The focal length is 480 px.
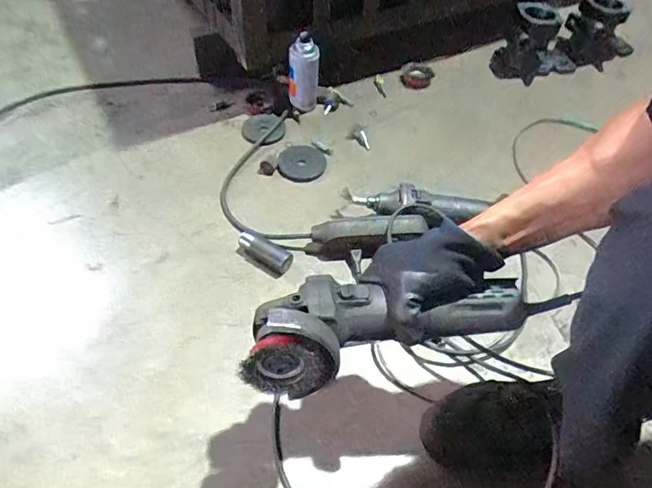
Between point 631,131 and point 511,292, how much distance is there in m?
0.176

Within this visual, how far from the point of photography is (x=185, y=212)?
805mm

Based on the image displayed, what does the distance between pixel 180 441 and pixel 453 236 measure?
414 millimetres

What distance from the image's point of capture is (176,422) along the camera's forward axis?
59.9cm

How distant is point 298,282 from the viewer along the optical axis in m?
0.750

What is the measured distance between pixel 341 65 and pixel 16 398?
865 mm

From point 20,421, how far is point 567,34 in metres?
1.317

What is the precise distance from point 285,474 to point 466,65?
3.189ft

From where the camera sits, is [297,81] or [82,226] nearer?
[82,226]

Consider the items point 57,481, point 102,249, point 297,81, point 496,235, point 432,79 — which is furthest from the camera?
point 432,79

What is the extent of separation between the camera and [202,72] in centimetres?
101.4

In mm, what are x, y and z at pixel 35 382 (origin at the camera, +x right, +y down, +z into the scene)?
(-382, 182, 625)

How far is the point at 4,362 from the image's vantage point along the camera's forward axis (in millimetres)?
636

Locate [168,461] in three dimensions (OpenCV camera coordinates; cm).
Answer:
(-18.9, 26.1, 57.0)

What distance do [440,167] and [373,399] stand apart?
1.675 ft

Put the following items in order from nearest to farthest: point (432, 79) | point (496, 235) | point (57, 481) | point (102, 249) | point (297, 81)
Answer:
point (496, 235)
point (57, 481)
point (102, 249)
point (297, 81)
point (432, 79)

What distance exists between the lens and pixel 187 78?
1.034 meters

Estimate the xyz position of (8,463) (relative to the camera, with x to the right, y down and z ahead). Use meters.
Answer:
(-0.372, 0.258, 0.558)

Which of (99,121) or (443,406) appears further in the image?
(99,121)

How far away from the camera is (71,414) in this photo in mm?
596

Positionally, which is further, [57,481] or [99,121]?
[99,121]

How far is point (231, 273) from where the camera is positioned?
74.8 cm

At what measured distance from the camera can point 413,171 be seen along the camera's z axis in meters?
0.943
